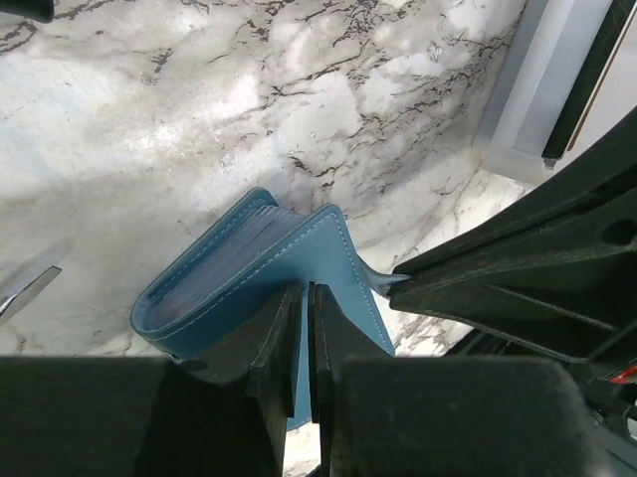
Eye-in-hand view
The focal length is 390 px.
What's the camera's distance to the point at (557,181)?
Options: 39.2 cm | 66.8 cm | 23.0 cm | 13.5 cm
13.5 cm

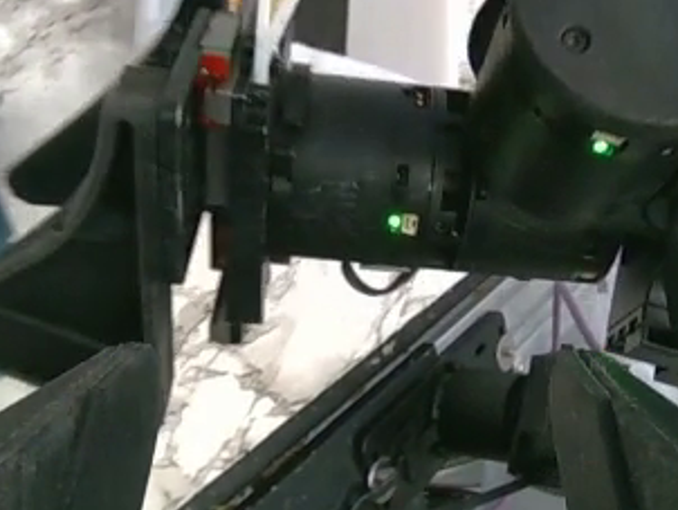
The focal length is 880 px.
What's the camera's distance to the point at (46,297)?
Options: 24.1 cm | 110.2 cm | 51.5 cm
24.1 cm

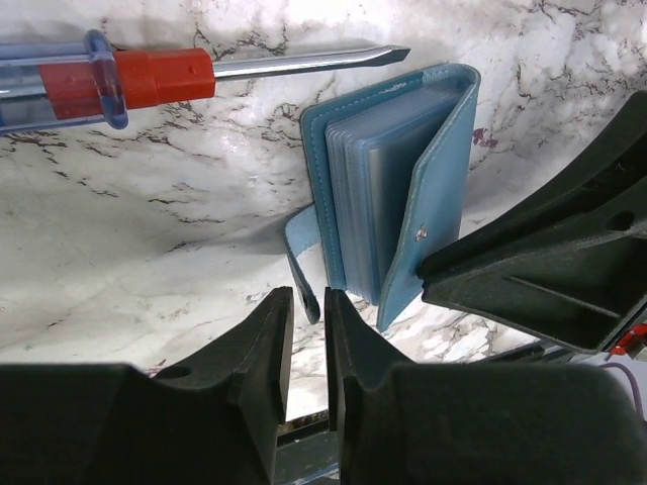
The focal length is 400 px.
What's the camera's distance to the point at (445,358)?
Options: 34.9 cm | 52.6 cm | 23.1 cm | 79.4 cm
34.9 cm

